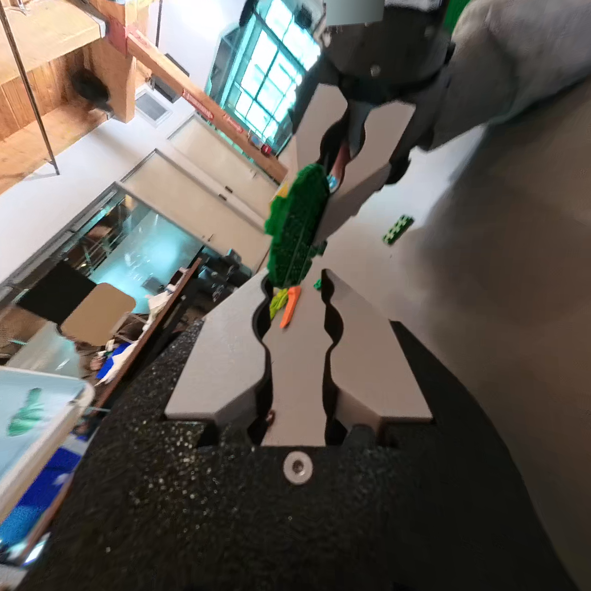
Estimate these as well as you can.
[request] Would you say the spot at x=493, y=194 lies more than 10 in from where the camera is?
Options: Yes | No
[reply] No
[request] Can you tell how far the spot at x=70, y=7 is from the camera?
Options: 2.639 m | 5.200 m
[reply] 2.639 m
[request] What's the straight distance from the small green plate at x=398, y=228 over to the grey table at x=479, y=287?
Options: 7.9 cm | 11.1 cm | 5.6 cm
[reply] 11.1 cm
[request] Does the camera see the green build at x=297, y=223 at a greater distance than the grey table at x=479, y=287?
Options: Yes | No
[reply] No
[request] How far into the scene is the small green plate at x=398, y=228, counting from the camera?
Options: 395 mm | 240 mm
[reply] 240 mm
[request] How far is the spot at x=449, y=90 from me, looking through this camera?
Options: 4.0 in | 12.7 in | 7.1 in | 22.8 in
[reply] 7.1 in
